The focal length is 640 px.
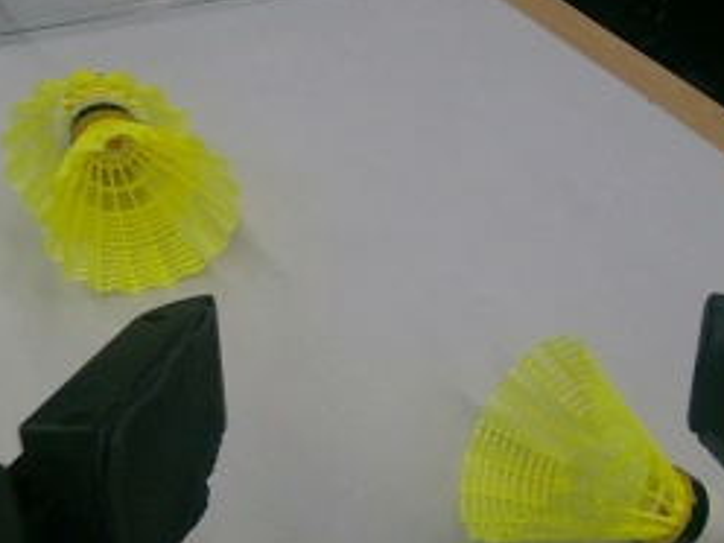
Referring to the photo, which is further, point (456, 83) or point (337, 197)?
point (456, 83)

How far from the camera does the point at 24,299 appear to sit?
0.740ft

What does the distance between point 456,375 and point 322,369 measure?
0.050m

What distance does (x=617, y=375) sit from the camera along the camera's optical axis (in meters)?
0.245

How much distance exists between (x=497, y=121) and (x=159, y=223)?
0.197 metres

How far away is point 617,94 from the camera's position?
0.395 metres

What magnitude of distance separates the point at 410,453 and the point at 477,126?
0.659 feet

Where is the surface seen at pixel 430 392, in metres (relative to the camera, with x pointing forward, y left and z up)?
(0.226, -0.025, -0.044)

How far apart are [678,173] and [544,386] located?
21.4 centimetres

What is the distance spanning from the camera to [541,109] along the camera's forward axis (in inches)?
14.52

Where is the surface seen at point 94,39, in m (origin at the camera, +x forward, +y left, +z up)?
(0.339, 0.137, 0.120)

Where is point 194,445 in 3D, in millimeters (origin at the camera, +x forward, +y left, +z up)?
(82, 21, -22)

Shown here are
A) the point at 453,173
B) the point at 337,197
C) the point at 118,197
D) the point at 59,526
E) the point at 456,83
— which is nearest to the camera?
the point at 59,526

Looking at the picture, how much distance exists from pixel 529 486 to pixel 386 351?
0.073 metres

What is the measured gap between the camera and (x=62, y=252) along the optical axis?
22.2 centimetres

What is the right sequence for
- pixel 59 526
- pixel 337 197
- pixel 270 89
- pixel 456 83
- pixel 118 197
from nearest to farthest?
pixel 59 526 → pixel 118 197 → pixel 337 197 → pixel 270 89 → pixel 456 83

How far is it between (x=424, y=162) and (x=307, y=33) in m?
0.125

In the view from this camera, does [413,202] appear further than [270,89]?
No

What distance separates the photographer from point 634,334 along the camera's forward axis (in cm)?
26.1

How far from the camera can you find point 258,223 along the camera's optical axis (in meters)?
0.269

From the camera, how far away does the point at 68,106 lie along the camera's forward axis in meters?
0.230

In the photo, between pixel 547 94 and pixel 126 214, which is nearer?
pixel 126 214

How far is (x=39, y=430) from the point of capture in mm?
63
